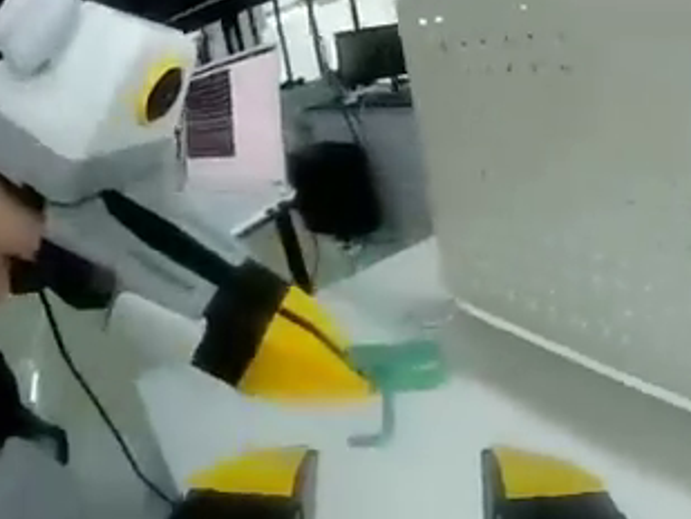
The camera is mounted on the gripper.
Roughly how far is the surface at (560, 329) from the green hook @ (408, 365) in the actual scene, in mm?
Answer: 313
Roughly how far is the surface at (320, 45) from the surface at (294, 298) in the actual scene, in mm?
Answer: 5861
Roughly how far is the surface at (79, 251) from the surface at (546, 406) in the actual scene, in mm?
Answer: 394
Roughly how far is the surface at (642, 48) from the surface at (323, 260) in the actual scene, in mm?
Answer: 2519
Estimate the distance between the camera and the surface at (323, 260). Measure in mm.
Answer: 2744
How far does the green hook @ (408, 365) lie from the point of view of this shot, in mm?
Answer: 186
